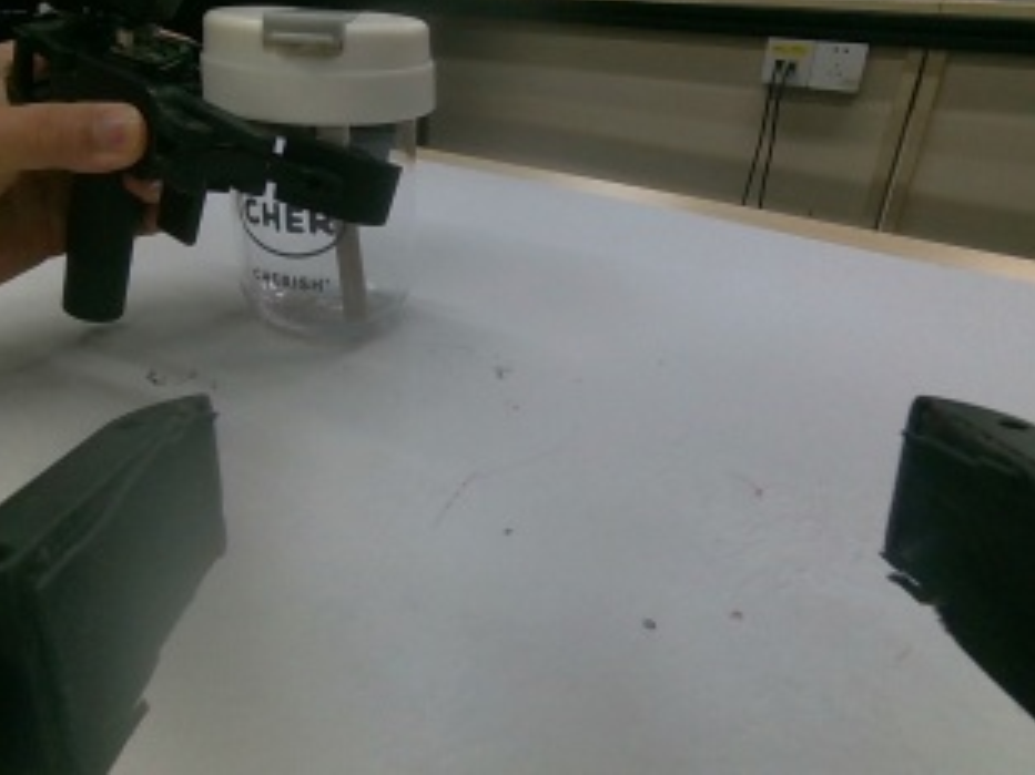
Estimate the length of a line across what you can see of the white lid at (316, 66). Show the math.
Actual size ≈ 7.4 cm
Opposite edges: (204, 66), (430, 66)
Size in the image = 430 - 204 = 226 px
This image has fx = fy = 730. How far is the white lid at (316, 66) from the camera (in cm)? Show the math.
Distance = focal length · actual size / size in the image = 730 · 7.4 / 226 = 23.9 cm
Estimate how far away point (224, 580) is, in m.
0.184
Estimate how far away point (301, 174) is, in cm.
23.3
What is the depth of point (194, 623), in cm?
17.2
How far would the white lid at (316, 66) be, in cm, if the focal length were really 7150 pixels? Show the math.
Distance = focal length · actual size / size in the image = 7150 · 7.4 / 226 = 234.1 cm
